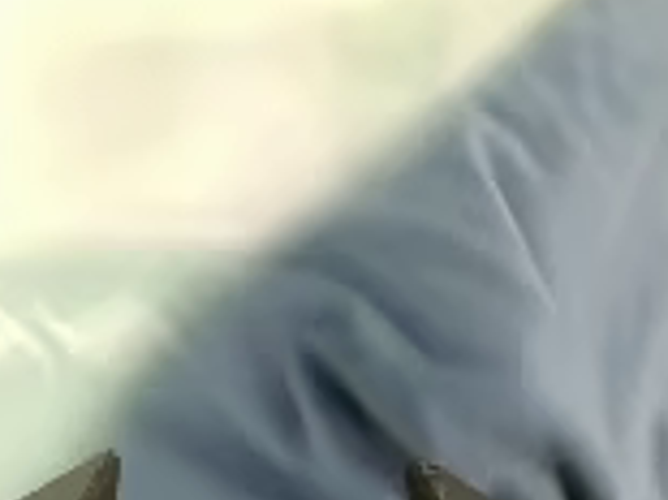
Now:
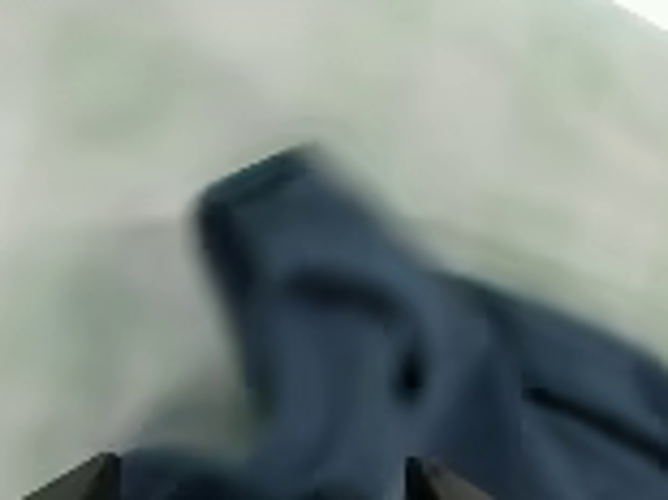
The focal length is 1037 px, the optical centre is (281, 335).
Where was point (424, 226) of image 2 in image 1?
out of view
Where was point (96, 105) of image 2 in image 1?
out of view
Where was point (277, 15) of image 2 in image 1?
out of view
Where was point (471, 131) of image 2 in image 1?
out of view
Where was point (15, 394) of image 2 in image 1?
out of view
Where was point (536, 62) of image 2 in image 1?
out of view
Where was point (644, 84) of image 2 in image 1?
out of view
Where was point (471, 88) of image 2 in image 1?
out of view
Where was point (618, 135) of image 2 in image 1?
out of view
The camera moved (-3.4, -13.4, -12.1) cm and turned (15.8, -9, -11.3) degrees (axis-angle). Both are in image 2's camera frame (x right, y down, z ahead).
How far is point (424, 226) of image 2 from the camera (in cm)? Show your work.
Same point in image 1: out of view, so can't triangulate
Estimated depth ≈ 35.4 cm
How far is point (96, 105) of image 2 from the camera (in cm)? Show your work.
Same point in image 1: out of view, so can't triangulate
Estimated depth ≈ 30.8 cm
